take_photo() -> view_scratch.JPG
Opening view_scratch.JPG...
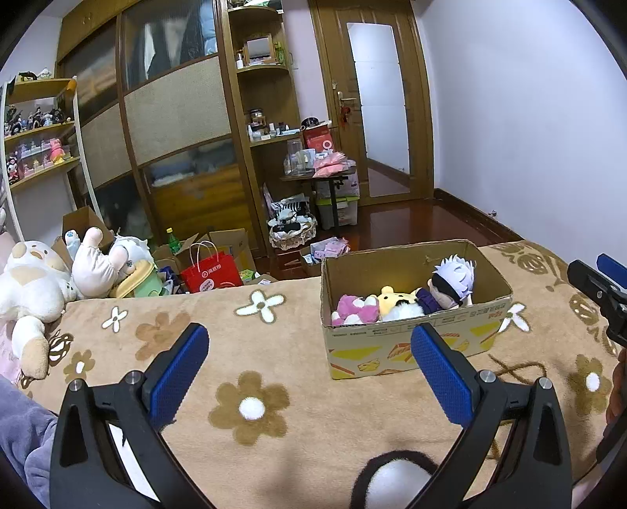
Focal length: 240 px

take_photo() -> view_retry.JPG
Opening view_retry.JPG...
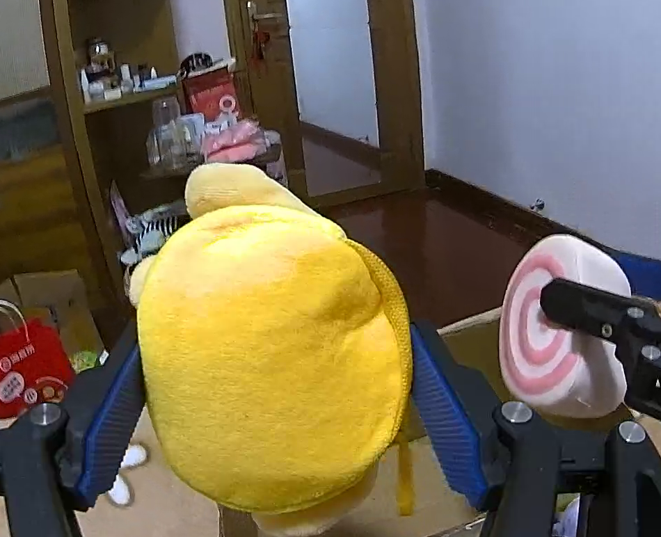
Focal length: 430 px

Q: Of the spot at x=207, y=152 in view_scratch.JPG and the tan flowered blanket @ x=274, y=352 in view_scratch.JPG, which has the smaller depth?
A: the tan flowered blanket @ x=274, y=352 in view_scratch.JPG
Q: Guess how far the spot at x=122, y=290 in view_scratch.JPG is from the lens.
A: 0.656 meters
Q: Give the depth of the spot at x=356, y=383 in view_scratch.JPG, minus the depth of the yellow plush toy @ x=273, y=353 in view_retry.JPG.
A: 0.183 meters
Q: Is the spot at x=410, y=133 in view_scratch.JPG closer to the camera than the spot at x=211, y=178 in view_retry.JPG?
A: nope
